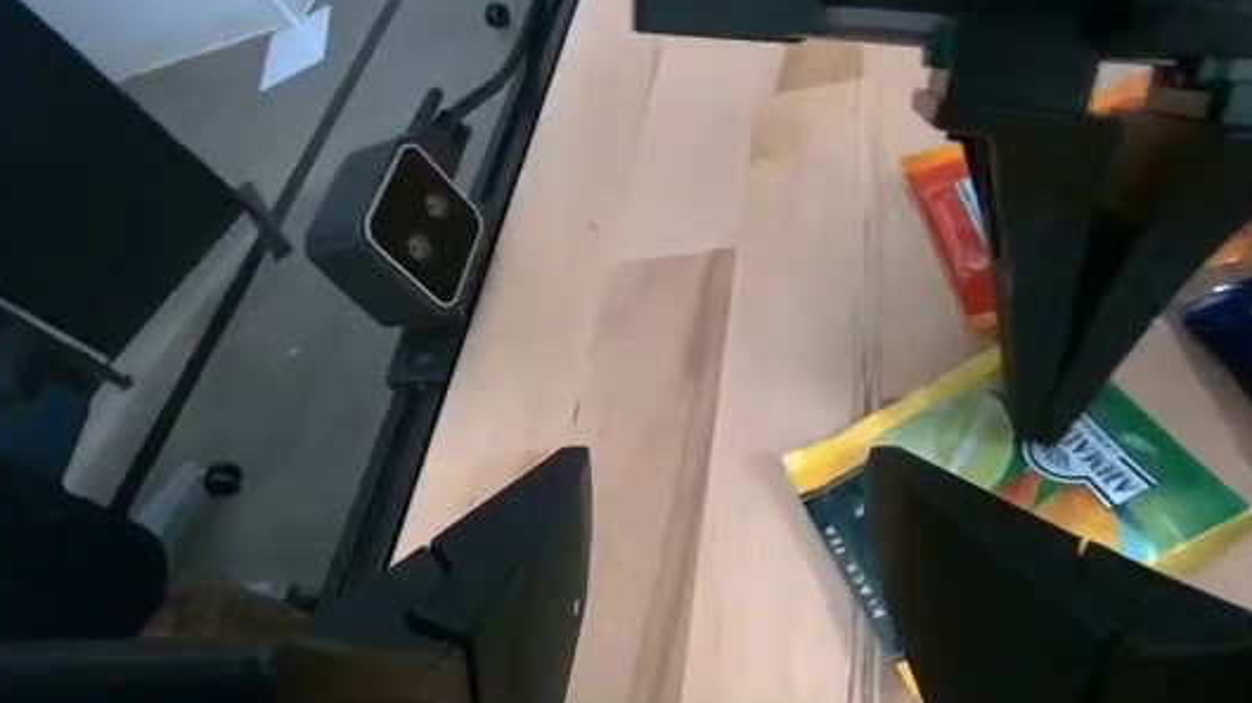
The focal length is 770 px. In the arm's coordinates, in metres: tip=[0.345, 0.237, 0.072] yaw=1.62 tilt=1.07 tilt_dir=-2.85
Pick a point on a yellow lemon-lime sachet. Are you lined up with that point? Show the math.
Yellow lemon-lime sachet: at (1111, 484)
Going straight down, the gripper lands at: (865, 633)
Offset right in the image: about 0.056 m
Offset up in the image: about 0.023 m
Image right, in the arm's axes = (cos(yaw), sin(yaw)) = (cos(1.62), sin(1.62)) = (-0.049, 0.999)
Image up, in the arm's axes = (-sin(yaw), cos(yaw)) = (-0.999, -0.049)
Move = offset right * image right + offset up * image up = 0.056 * (-0.049, 0.999) + 0.023 * (-0.999, -0.049) = (-0.026, 0.055) m
Target = tip + move = (0.345, 0.237) + (-0.026, 0.055) = (0.319, 0.292) m
Distance to move = sqrt((-0.026)^2 + 0.055^2) = 0.061 m
Lined up (within 0.02 m)? 0.061 >= 0.02, so no
